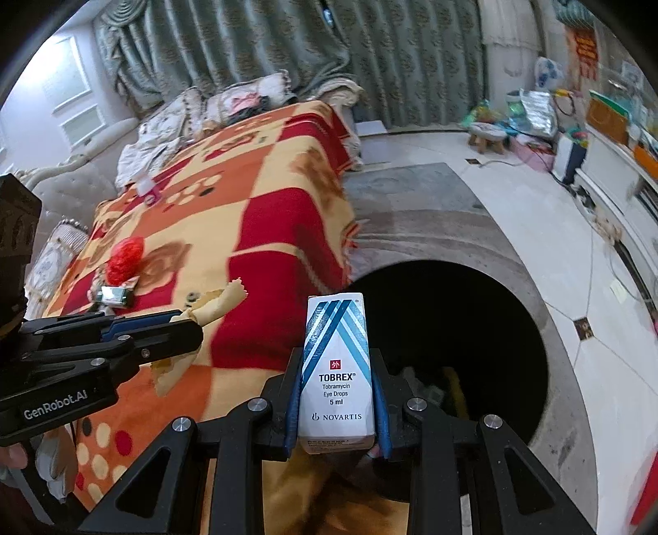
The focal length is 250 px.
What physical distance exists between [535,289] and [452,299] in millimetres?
705

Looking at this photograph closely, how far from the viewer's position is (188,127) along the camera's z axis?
4.378 feet

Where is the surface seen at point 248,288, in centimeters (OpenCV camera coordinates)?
(-7.8, -0.4, 23.1)

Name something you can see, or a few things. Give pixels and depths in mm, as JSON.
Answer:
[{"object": "white-and-blue Tobrex box", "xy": [337, 371], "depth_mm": 95}, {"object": "black bin", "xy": [473, 329], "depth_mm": 232}]

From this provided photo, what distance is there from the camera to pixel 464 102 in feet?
4.768

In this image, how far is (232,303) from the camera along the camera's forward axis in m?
0.134

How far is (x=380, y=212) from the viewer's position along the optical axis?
101.9 cm

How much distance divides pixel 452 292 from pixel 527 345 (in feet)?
0.295

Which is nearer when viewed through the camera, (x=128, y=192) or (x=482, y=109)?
(x=128, y=192)

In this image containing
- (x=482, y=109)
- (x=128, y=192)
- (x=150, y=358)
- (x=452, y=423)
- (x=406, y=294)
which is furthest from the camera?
(x=482, y=109)

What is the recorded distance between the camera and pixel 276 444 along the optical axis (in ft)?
0.211

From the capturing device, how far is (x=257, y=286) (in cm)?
23.0

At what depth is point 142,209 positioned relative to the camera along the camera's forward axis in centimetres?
49.8

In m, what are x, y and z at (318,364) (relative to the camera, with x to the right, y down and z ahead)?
(-0.005, 0.028, 0.098)

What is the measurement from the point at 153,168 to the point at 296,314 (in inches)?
67.64

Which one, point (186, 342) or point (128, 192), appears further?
point (128, 192)

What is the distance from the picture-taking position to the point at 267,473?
0.435 feet

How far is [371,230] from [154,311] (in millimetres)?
849
